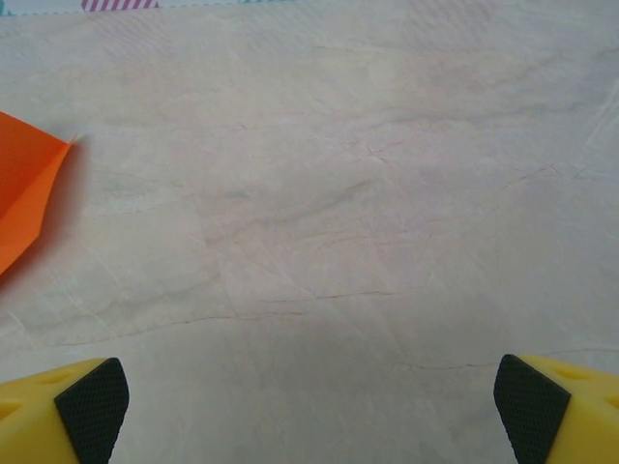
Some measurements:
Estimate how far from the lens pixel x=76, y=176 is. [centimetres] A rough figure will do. 24 cm
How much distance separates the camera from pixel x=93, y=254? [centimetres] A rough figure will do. 20 cm
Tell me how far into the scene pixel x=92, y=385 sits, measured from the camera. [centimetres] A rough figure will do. 8 cm
